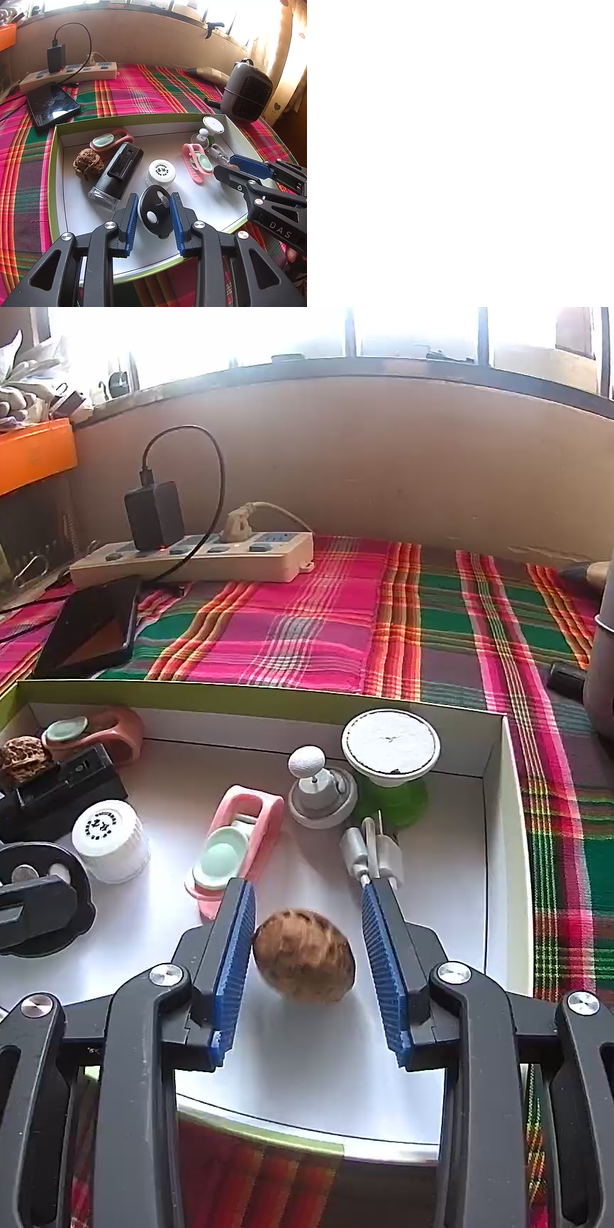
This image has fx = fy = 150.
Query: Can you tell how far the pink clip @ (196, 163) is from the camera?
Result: Around 15.5 cm.
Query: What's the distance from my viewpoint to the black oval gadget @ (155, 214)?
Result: Around 10.6 cm.
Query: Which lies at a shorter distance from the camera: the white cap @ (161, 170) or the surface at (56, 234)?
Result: The surface at (56, 234).
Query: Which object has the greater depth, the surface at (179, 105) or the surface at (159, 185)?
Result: The surface at (179, 105).
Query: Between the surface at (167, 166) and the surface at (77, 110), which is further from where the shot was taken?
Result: The surface at (77, 110).
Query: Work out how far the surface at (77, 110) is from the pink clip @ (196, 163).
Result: Around 18.4 cm.
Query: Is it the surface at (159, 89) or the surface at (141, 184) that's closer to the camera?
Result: The surface at (141, 184).
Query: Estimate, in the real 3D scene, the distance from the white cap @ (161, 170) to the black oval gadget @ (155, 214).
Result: Around 4.4 cm.
